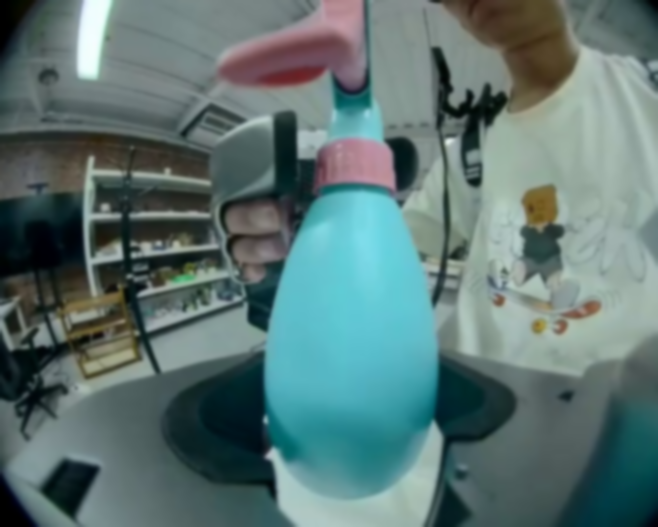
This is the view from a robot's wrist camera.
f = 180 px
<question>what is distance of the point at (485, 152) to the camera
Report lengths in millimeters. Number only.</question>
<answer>180</answer>
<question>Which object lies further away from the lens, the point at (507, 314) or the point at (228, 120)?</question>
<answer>point at (228, 120)</answer>
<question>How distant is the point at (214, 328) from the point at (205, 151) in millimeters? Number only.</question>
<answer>2638</answer>
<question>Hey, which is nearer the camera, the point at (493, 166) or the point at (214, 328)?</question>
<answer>point at (493, 166)</answer>
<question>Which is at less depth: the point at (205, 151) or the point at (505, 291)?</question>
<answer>point at (505, 291)</answer>
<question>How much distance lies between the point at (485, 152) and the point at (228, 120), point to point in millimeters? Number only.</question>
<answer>2786</answer>
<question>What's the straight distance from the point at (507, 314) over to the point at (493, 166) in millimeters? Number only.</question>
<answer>200</answer>
